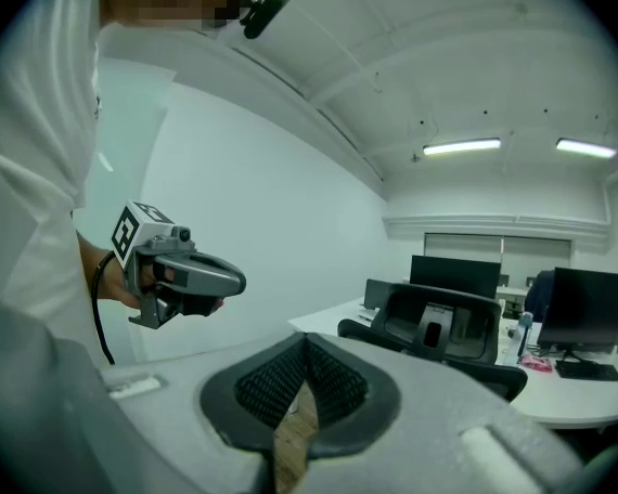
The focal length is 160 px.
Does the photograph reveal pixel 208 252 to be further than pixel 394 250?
No

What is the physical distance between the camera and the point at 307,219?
2178mm

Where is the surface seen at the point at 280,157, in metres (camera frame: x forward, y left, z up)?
(1.835, 0.347, 1.092)

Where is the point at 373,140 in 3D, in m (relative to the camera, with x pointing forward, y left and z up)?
(3.250, -1.490, 2.459)

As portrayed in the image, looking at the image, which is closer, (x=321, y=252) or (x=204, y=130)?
(x=204, y=130)

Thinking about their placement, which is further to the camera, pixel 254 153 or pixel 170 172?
pixel 254 153

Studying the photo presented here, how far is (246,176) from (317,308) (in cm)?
200.3

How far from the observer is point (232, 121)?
1380 millimetres

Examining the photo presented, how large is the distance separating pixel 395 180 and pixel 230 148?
446.1cm

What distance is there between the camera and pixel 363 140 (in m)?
3.325

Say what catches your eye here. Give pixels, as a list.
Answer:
- chair [442,329]

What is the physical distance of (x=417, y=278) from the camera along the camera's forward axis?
111.1cm

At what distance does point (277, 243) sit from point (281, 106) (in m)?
2.083

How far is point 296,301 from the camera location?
208.0 centimetres

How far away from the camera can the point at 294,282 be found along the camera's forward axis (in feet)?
6.716

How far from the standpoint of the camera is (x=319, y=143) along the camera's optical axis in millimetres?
2613

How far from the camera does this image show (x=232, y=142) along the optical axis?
4.633ft

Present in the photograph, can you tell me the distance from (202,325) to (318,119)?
11.379 ft
